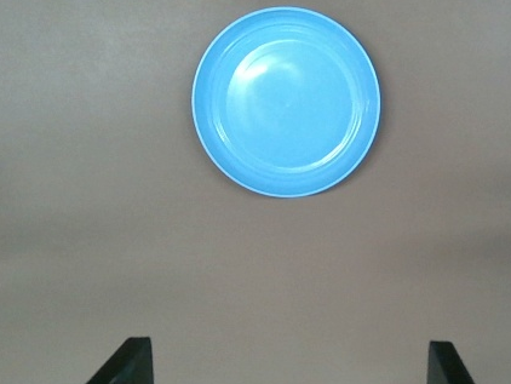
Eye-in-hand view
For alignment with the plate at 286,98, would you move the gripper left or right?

The answer is left.

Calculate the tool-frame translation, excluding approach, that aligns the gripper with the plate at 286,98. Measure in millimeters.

It's 28 mm to the left and 106 mm up in the gripper's frame.

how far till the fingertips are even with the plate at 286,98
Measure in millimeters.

361 mm from the fingertips.

